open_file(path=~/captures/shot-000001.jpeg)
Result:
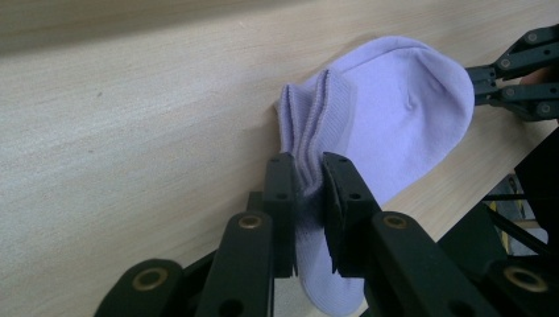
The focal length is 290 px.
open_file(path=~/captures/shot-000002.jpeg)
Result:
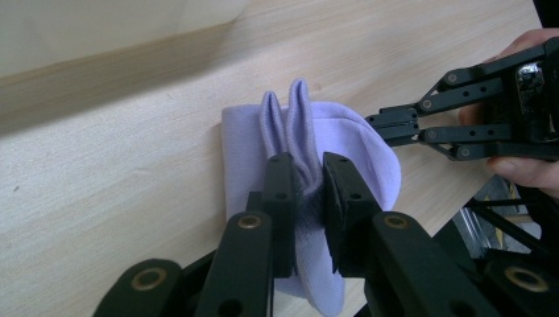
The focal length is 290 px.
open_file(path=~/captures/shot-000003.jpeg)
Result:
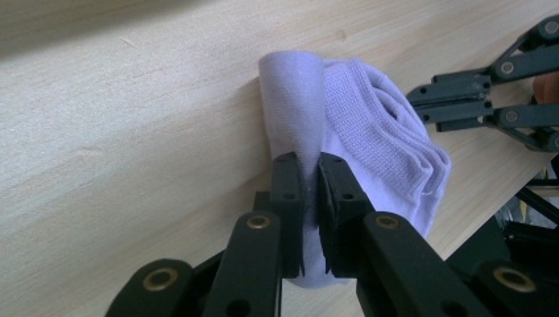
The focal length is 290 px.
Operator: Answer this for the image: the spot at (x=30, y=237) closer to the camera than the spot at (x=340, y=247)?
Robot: no
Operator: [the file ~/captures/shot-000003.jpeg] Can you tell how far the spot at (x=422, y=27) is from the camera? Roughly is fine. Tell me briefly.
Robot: 0.17 meters or so.
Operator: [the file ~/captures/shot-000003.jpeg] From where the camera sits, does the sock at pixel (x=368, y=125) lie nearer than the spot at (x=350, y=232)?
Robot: no
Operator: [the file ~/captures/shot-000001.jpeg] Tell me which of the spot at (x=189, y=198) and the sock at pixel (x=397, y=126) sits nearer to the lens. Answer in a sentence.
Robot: That's the spot at (x=189, y=198).
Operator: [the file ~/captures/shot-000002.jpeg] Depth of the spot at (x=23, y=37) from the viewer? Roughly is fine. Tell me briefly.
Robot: Estimated at 0.10 meters.
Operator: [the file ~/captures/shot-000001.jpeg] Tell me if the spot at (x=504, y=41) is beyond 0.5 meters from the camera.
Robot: no
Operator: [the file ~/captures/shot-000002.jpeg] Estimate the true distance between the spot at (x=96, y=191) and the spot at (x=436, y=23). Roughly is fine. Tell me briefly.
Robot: approx 0.32 meters
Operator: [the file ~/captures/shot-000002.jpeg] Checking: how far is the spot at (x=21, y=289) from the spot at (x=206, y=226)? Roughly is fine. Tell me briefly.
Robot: About 0.08 meters apart.
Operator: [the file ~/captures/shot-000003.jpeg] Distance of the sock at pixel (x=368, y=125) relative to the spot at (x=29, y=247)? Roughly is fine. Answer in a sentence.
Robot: That's roughly 0.13 meters.
